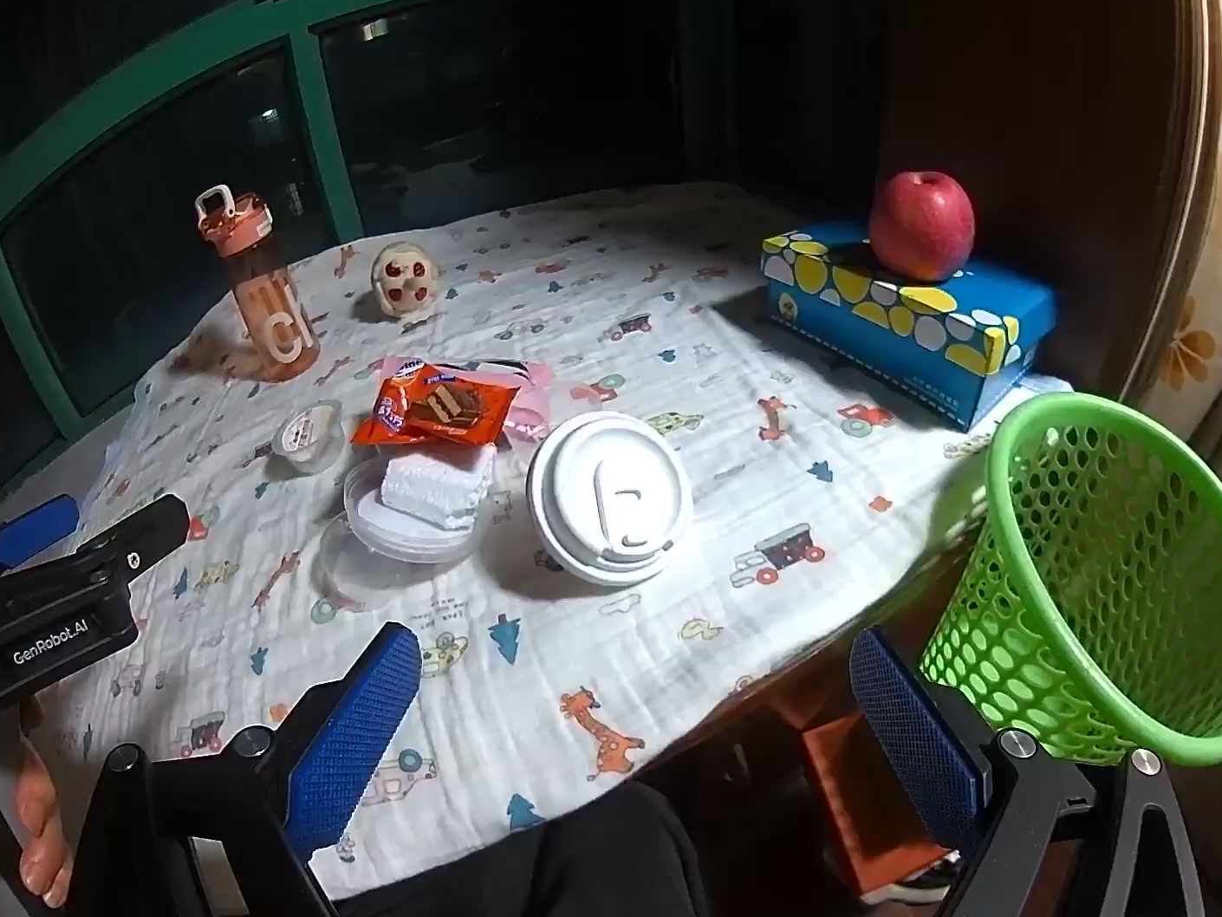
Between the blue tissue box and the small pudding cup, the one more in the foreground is the blue tissue box.
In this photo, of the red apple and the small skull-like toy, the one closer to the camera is the red apple.
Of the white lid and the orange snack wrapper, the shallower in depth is the white lid.
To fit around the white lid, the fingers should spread 0.087 m.
